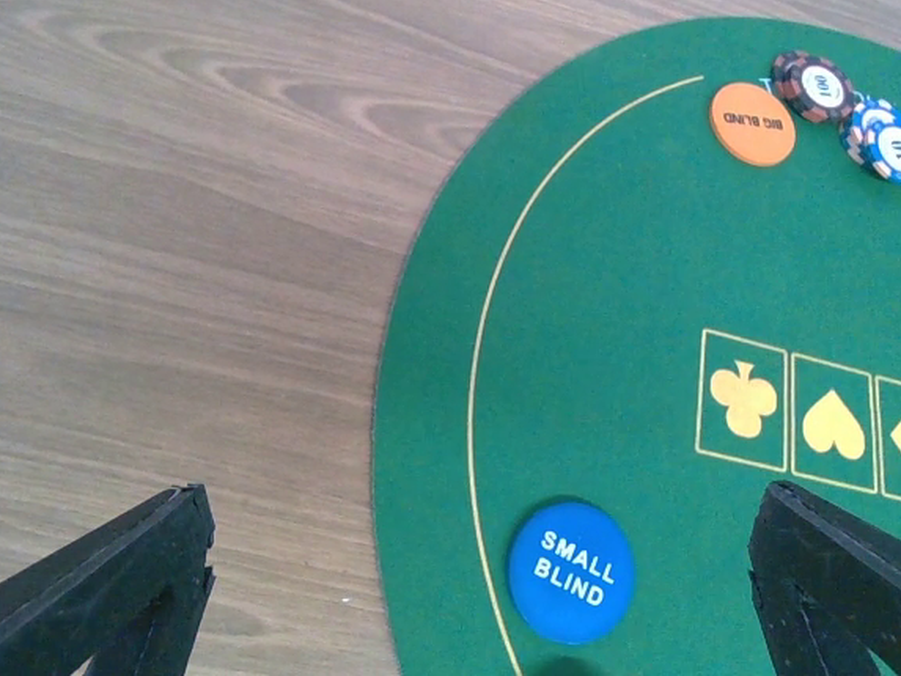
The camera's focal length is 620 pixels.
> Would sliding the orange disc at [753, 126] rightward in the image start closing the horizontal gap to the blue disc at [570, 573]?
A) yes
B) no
B
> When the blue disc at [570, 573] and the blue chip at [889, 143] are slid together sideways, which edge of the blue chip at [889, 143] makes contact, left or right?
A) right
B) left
B
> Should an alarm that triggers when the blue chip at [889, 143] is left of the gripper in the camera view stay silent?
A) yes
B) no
A
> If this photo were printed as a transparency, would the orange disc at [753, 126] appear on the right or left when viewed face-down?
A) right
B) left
B
